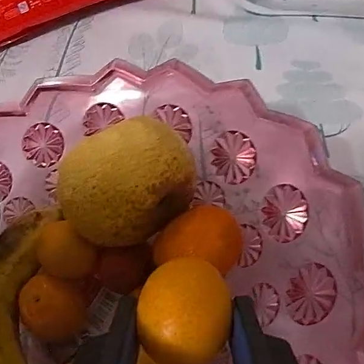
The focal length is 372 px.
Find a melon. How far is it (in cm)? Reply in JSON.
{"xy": [125, 187], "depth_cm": 16.0}
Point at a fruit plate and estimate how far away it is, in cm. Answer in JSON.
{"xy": [341, 217], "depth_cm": 15.6}
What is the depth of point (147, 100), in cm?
21.6
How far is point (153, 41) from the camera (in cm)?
32.3
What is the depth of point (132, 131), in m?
0.166
